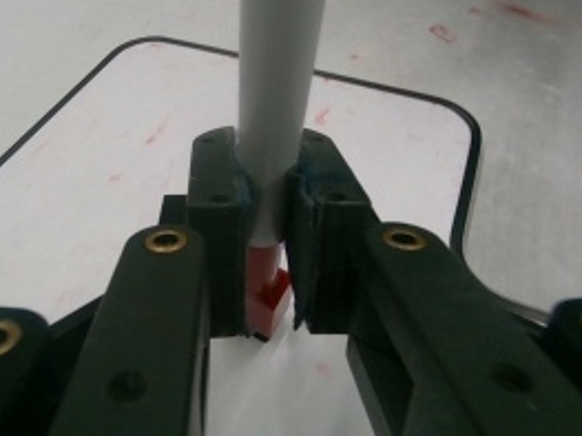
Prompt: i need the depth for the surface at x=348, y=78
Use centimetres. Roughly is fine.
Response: The estimated depth of the surface at x=348, y=78 from the camera is 21 cm.

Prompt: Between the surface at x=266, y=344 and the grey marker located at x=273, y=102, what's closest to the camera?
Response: Depth-wise, of the surface at x=266, y=344 and the grey marker located at x=273, y=102, the nearer is the grey marker located at x=273, y=102.

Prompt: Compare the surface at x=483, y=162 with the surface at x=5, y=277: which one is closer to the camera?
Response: When the surface at x=483, y=162 and the surface at x=5, y=277 are compared by distance to the camera, the closer is the surface at x=5, y=277.

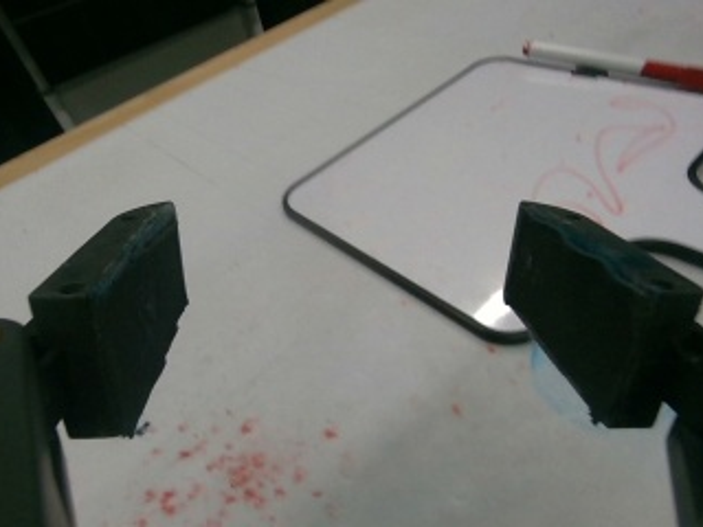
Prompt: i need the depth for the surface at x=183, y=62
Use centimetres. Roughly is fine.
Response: The estimated depth of the surface at x=183, y=62 from the camera is 161 cm.

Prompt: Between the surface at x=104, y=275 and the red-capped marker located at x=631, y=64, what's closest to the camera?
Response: Depth-wise, of the surface at x=104, y=275 and the red-capped marker located at x=631, y=64, the nearer is the surface at x=104, y=275.

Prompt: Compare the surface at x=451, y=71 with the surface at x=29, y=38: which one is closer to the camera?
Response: When the surface at x=451, y=71 and the surface at x=29, y=38 are compared by distance to the camera, the closer is the surface at x=451, y=71.

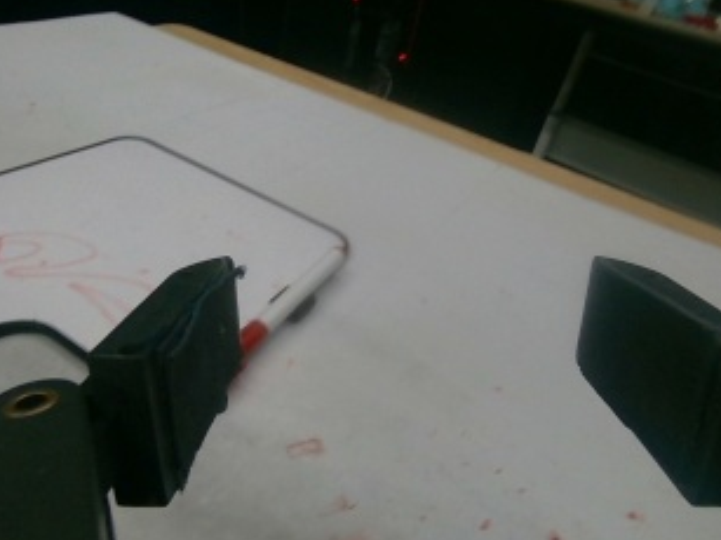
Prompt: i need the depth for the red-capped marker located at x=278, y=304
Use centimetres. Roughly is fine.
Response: The estimated depth of the red-capped marker located at x=278, y=304 from the camera is 26 cm.

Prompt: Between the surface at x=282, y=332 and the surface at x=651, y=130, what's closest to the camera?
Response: Depth-wise, of the surface at x=282, y=332 and the surface at x=651, y=130, the nearer is the surface at x=282, y=332.

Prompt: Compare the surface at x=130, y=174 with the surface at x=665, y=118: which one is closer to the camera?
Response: When the surface at x=130, y=174 and the surface at x=665, y=118 are compared by distance to the camera, the closer is the surface at x=130, y=174.

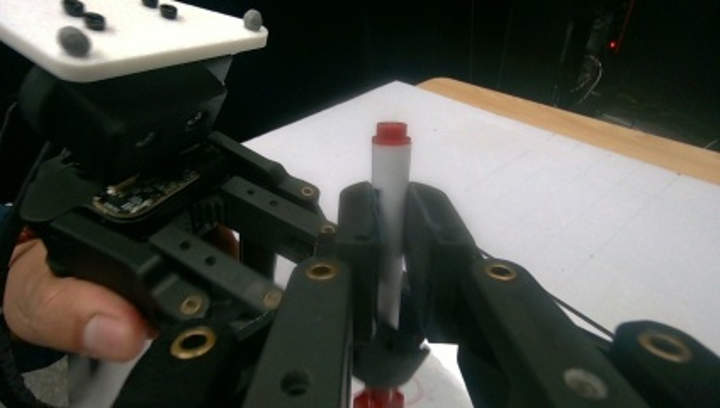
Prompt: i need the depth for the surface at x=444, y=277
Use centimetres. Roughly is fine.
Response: The estimated depth of the surface at x=444, y=277 from the camera is 7 cm.

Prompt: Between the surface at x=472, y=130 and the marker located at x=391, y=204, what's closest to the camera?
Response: Depth-wise, of the surface at x=472, y=130 and the marker located at x=391, y=204, the nearer is the marker located at x=391, y=204.

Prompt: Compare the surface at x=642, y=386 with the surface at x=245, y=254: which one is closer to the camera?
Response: When the surface at x=642, y=386 and the surface at x=245, y=254 are compared by distance to the camera, the closer is the surface at x=642, y=386.

